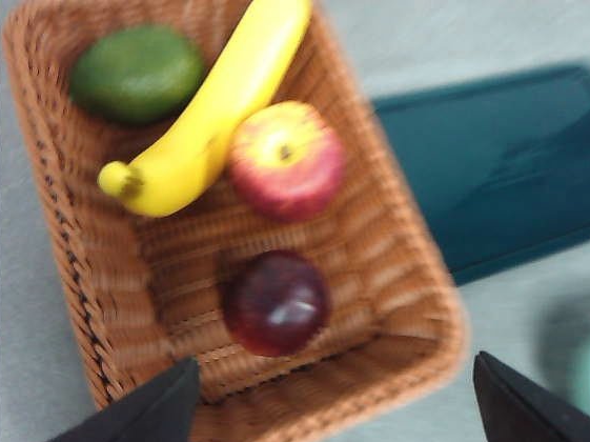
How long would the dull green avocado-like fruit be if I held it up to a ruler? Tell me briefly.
Somewhere around 81 mm.
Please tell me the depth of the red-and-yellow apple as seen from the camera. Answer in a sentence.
That's 274 mm.
